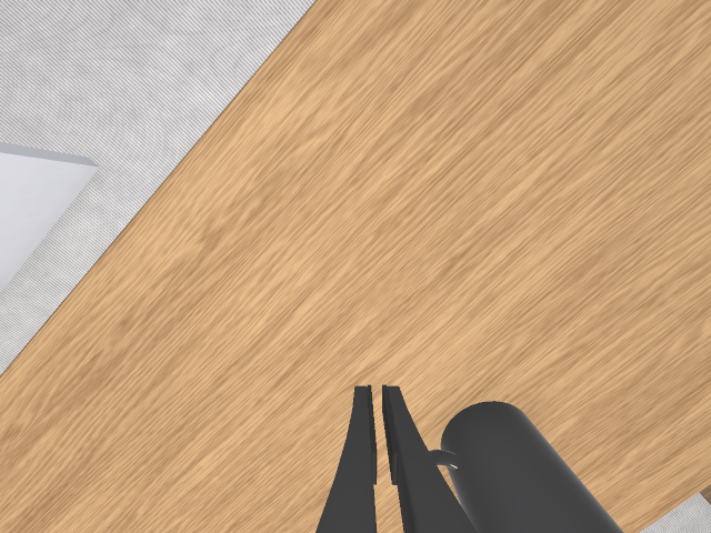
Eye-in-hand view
Which has the larger distance to the camera, point (x=709, y=406) or the mug seen at (x=514, y=475)?
Point (x=709, y=406).
Along the viewing direction, how far away is point (x=608, y=406) in centimetres? No need to be exact.
24 cm.
Which one is closer up, point (x=220, y=144) or point (x=617, y=464)?
Point (x=220, y=144).
From where this photo was taken, how far away is point (x=70, y=366) in centimetres? No need to be exact.
22 cm.
Depth estimate for point (x=234, y=190), please. I need it in centimetres. No need to be exact.
20 cm.
